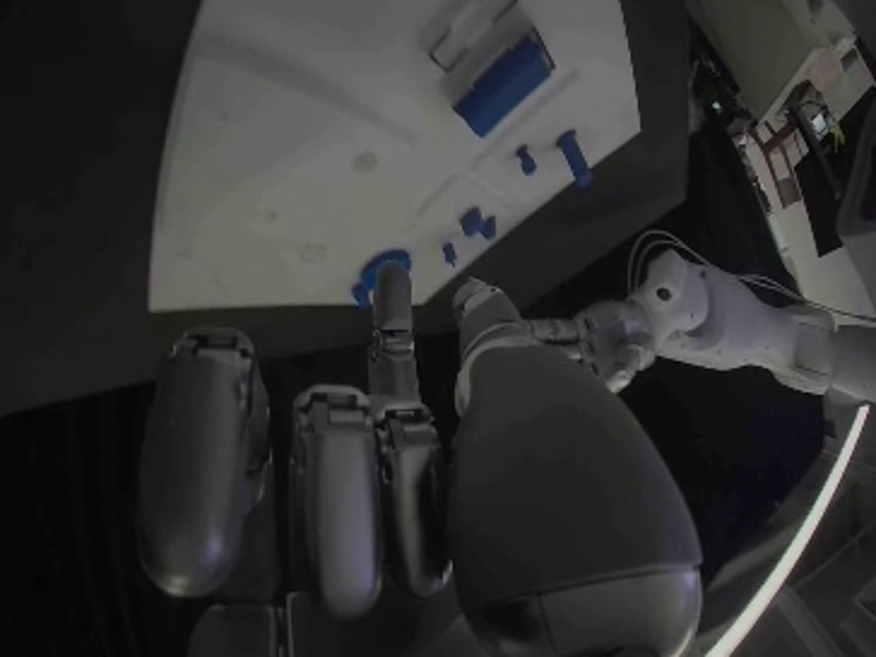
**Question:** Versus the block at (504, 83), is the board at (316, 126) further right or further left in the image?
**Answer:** left

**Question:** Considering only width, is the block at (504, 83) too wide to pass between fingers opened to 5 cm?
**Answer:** no

